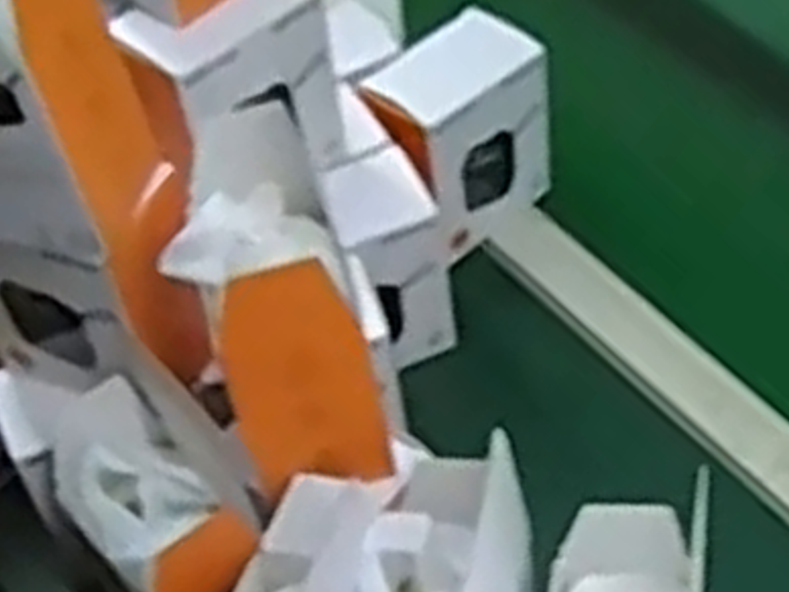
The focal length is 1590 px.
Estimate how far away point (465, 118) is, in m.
0.95
